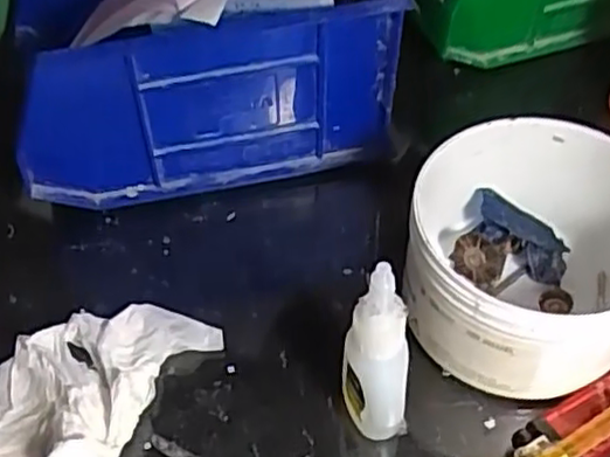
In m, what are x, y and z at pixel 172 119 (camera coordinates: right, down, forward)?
(-0.057, -0.046, 0.332)

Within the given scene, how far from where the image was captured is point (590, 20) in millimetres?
411

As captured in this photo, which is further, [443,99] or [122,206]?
[443,99]

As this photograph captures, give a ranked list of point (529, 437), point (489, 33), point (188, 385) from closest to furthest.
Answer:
point (529, 437) < point (188, 385) < point (489, 33)

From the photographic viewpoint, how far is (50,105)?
315mm

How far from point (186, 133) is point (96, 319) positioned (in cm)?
8.9

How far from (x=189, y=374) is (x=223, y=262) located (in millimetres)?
78

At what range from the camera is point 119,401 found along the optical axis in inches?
11.02

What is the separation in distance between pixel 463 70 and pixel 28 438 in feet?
0.903

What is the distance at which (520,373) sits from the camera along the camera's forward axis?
27.8 centimetres

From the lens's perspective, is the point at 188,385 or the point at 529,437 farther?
the point at 188,385

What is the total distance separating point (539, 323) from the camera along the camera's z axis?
253mm

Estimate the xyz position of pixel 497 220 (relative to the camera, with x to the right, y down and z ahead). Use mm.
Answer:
(79, -3, 322)

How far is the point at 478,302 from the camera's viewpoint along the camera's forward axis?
25.6 centimetres

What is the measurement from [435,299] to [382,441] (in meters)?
0.056

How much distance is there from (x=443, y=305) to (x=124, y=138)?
15.6 cm

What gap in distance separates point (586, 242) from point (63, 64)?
222 mm

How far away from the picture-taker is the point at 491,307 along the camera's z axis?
0.255m

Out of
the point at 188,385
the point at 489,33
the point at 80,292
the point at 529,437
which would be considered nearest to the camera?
the point at 529,437

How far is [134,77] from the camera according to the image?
0.311 metres

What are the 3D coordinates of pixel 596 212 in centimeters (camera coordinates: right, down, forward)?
(11.7, -0.6, 31.6)

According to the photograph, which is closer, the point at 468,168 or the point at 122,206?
the point at 468,168

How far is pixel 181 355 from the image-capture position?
1.007 ft
